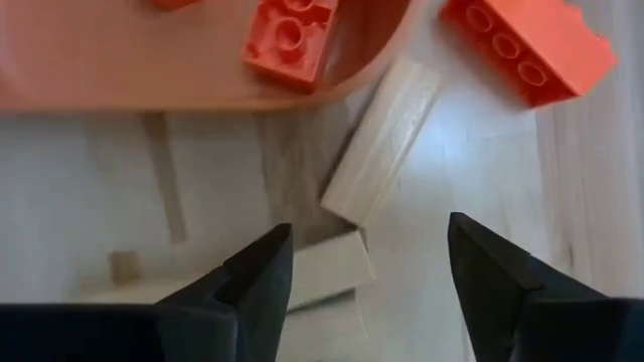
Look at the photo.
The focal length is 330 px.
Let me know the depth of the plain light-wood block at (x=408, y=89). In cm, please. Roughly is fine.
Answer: Roughly 15cm.
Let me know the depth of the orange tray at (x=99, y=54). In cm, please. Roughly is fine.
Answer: Roughly 16cm.
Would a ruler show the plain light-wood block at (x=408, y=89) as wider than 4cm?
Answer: no
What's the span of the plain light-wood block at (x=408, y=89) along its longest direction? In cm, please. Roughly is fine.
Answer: I make the plain light-wood block at (x=408, y=89) about 8cm.
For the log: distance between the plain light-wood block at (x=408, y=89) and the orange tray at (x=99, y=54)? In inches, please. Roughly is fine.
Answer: Straight line: 6in.
